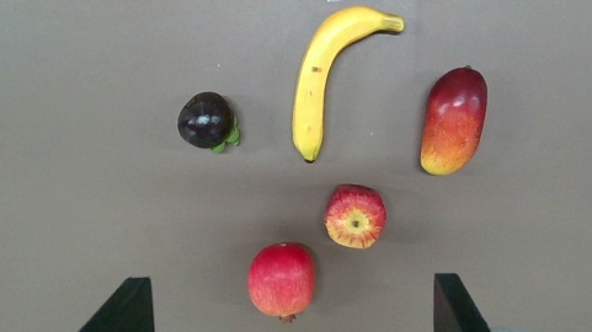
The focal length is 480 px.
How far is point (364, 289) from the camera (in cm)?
57.2
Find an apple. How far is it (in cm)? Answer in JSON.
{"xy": [356, 210], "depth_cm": 50.3}
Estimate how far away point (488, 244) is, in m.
0.56
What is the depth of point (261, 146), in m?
0.56
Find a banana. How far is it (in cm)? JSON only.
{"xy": [351, 23], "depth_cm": 51.6}
